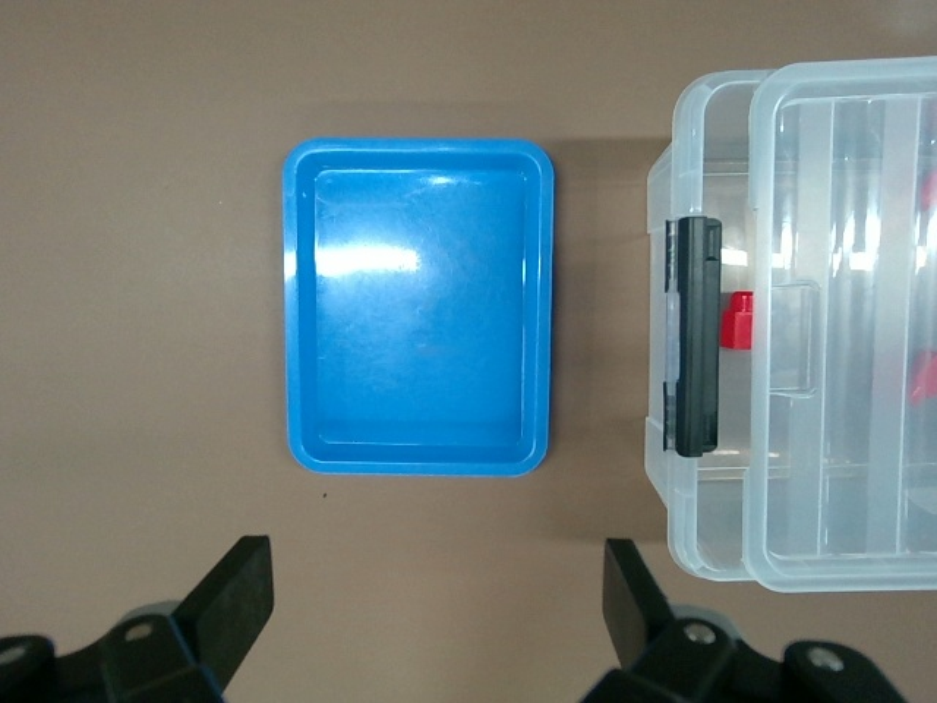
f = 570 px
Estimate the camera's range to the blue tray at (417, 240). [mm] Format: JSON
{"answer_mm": 580}

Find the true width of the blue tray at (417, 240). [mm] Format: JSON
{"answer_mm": 262}

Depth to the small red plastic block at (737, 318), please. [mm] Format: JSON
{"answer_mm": 553}

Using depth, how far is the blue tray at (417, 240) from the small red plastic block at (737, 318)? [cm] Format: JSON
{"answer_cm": 32.6}

